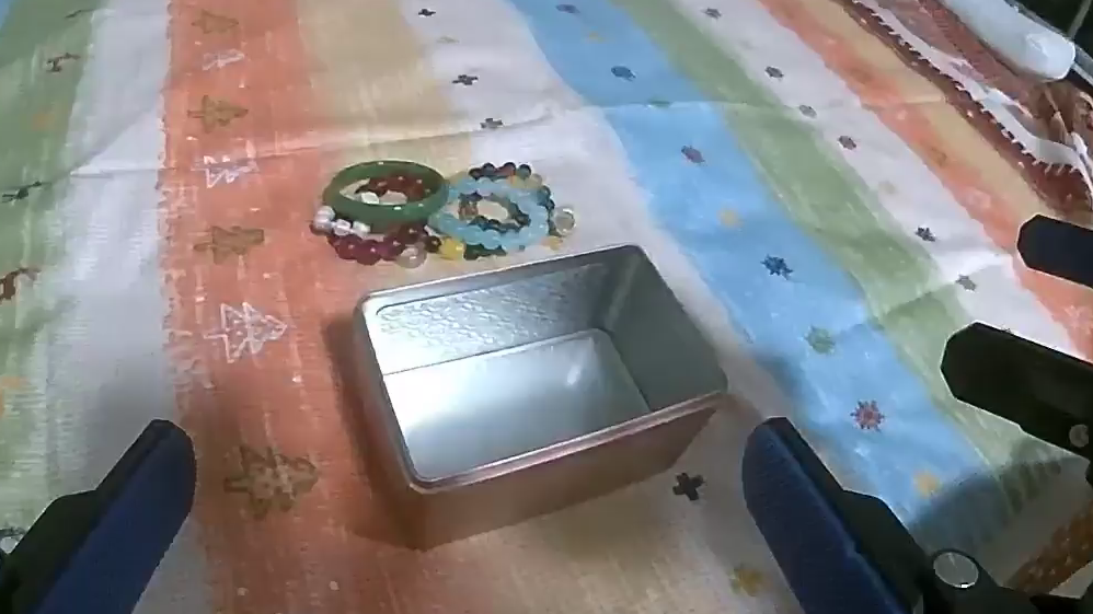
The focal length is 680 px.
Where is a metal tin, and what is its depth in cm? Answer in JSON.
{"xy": [527, 390], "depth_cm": 33.0}
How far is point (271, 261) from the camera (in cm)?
36.4
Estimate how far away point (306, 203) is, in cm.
40.3
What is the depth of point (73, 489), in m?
0.25
